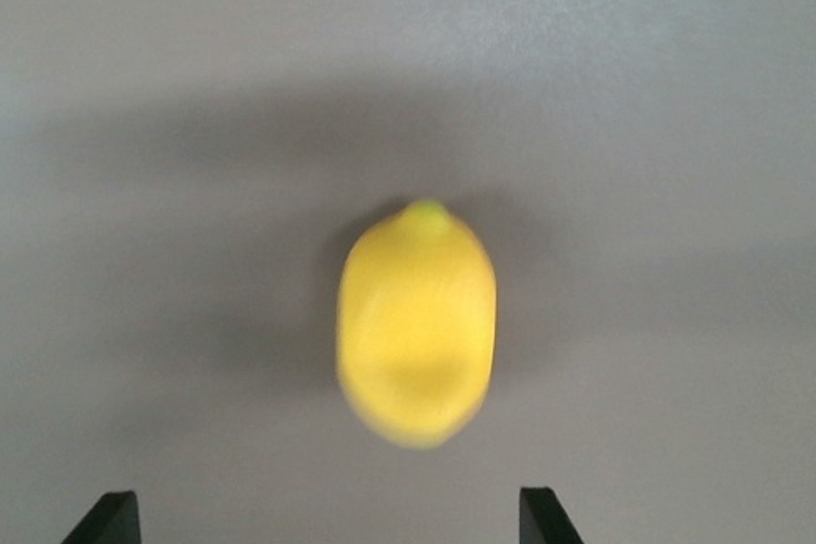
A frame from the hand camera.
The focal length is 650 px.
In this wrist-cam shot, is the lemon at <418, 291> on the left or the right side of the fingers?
right
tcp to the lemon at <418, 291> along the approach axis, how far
5.9 cm
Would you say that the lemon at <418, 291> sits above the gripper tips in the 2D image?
yes
